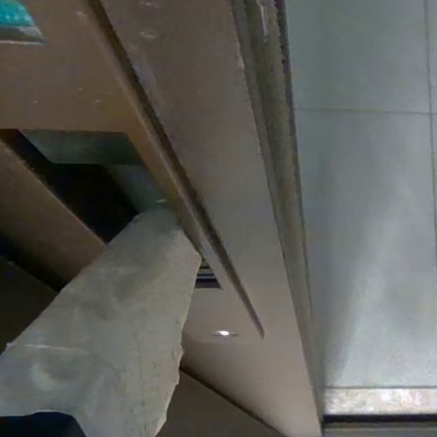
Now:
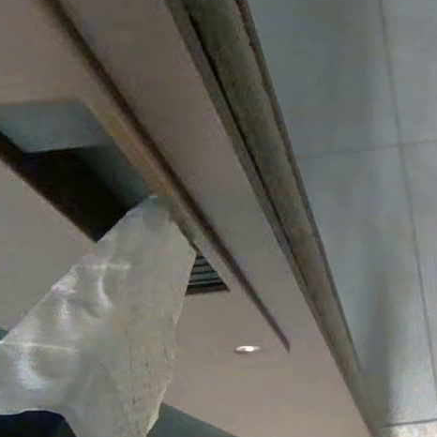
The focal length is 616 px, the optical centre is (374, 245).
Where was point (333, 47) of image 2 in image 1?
[371, 4]
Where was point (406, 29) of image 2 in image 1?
out of view
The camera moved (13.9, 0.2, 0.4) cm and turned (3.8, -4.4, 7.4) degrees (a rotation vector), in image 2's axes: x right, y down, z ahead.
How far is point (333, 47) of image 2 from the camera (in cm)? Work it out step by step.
Same point in image 1: (371, 4)
Lens distortion: small
Corrected for the turn = (371, 4) rotated by (-3.8, 4.4, -7.4) degrees = (390, 49)
Disparity in x = 390 - 333 = 57 px
Pixels from centre = 390 - 374 = 16 px
Depth = (focal length × move right - pixels from centre × move ahead) / disparity = (616 × 13.9 - 16 × 0.4) / 57 = (8562.4 - 6.4) / 57 = 8556 / 57 = 150.1 cm
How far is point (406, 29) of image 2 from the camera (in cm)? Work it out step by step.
Same point in image 1: out of view, so can't triangulate
Depth by eye ≈ 149.2 cm
